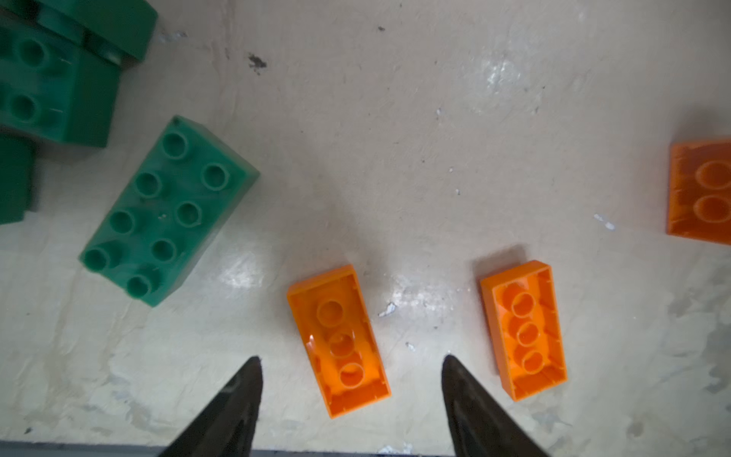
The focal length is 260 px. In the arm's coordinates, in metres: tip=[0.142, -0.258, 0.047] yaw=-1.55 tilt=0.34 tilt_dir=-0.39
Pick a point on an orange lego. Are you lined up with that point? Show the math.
Orange lego: pixel (326, 299)
Going straight down, the gripper lands at: (341, 327)
Gap right in the picture ≈ -0.008 m
Gap up in the picture ≈ 0.014 m
Picture right, in the arm's axes = (cos(yaw), sin(yaw)) = (cos(-1.55), sin(-1.55)) = (0.021, -1.000)
Picture up, in the arm's axes = (-sin(yaw), cos(yaw)) = (1.000, 0.021)
Move = gap right * picture right + gap up * picture up = -0.008 * (0.021, -1.000) + 0.014 * (1.000, 0.021) = (0.014, 0.008) m
New position = tip + move = (0.142, -0.258) + (0.014, 0.008) = (0.156, -0.250) m
Length of the move = sqrt(0.014^2 + 0.008^2) = 0.016 m
Lined up (within 0.02 m)? 0.016 < 0.02, so yes
